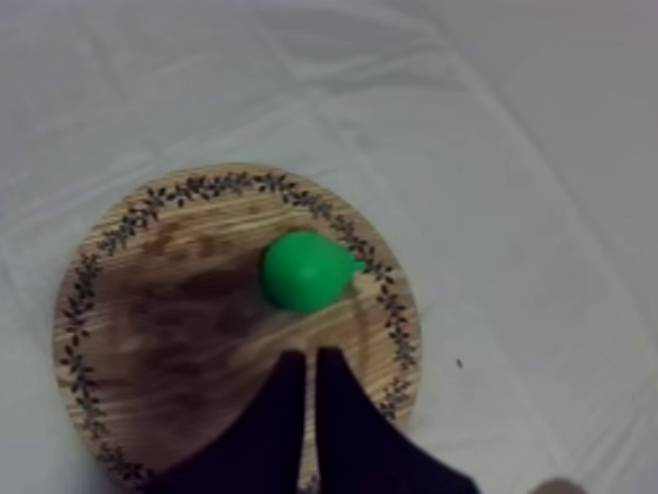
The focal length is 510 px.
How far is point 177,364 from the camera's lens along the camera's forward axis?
38.7 cm

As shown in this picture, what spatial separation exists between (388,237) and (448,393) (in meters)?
0.154

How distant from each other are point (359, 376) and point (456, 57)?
392 mm

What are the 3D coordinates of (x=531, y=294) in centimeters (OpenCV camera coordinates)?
(20.8, 4.9, 49.6)

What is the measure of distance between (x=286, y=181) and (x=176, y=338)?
167 mm

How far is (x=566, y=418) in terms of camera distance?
46.4cm

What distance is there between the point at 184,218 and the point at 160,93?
0.135 metres

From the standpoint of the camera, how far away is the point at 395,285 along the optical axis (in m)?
0.448

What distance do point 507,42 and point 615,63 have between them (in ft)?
0.483

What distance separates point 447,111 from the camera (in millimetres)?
541

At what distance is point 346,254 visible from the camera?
0.415m

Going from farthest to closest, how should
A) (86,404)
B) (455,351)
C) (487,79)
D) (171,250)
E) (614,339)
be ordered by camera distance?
(487,79)
(614,339)
(455,351)
(171,250)
(86,404)

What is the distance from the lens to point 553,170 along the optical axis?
0.555m

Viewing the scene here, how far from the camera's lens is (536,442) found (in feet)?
1.467

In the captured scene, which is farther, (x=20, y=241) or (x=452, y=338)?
(x=452, y=338)

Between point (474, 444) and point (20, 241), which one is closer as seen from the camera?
point (20, 241)

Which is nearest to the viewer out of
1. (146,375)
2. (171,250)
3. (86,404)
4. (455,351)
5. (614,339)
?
(86,404)

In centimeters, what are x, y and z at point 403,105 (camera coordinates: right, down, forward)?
(7.9, -15.0, 52.6)

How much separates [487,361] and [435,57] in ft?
1.147

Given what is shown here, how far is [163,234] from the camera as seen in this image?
0.411 m

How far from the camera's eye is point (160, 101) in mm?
455

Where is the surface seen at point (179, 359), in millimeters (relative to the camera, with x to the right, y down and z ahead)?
(-119, 89, 388)

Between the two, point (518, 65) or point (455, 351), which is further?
point (518, 65)
